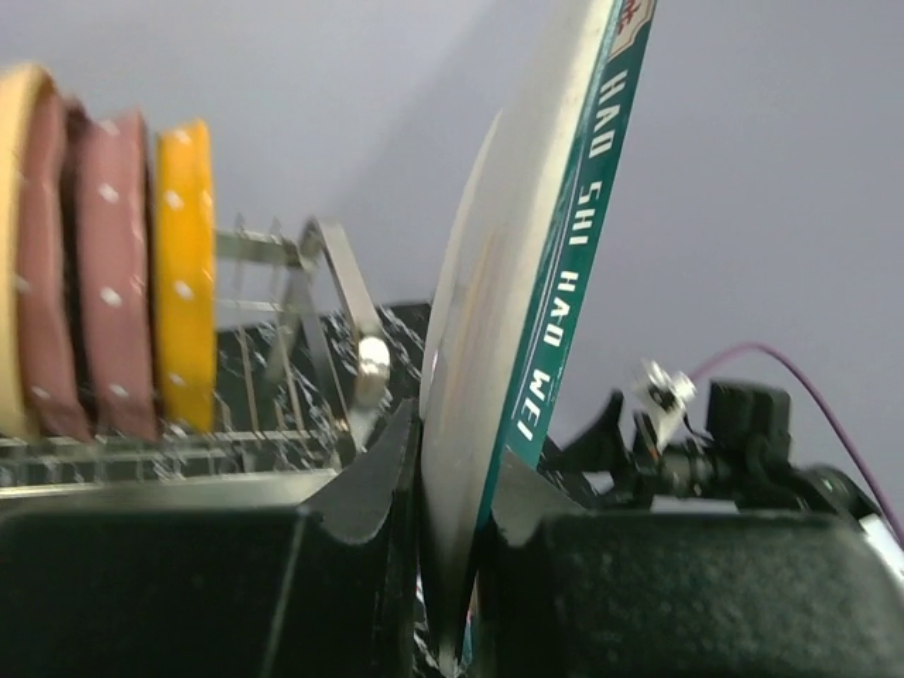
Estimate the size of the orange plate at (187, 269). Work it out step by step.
Actual size ≈ 16.2 cm
Edge pixels: (184, 125), (184, 424)
Apparent size = 424 − 125 = 299 px
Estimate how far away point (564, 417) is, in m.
1.01
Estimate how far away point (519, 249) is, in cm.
7.9
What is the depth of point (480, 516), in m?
0.09
